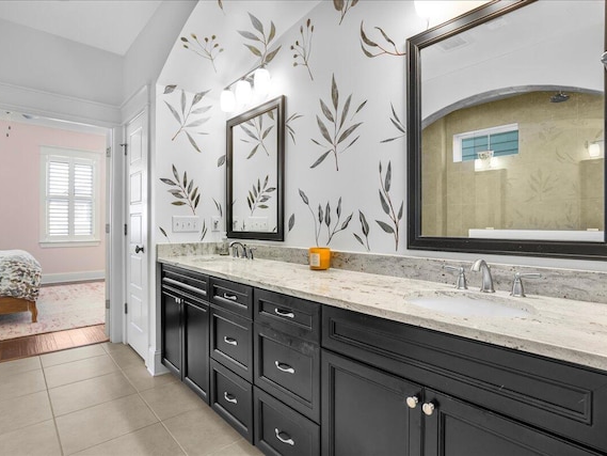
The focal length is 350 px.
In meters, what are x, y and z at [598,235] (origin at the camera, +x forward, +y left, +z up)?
(1.14, -1.00, -0.03)

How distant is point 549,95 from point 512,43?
0.90 ft

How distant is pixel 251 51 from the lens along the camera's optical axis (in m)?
2.66

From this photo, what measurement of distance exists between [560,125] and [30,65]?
147 inches

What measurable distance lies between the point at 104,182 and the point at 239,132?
5045mm

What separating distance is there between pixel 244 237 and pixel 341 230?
1.03 meters

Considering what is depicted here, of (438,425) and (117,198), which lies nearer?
(438,425)

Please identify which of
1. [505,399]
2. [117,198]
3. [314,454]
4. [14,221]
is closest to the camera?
[505,399]

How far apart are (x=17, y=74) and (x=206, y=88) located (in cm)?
150

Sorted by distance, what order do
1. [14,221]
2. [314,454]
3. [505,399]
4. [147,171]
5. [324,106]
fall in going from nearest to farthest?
[505,399], [314,454], [324,106], [147,171], [14,221]

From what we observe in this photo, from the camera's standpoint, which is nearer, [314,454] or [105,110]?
[314,454]

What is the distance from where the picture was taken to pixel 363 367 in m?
1.17

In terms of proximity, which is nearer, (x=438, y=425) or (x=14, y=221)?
(x=438, y=425)

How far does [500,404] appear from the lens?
833 millimetres

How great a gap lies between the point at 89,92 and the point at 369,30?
2.66m

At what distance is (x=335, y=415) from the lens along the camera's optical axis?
50.1 inches

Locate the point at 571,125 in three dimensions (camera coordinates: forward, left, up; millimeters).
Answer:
(1195, -944, 361)

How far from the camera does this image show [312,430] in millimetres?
1360

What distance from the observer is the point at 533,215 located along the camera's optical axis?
1.29 metres

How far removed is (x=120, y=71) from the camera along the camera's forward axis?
11.2 feet

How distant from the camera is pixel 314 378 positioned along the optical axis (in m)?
1.35

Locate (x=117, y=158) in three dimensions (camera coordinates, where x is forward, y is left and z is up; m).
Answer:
(3.34, 1.73, 0.65)

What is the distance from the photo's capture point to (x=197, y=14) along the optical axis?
2.33m
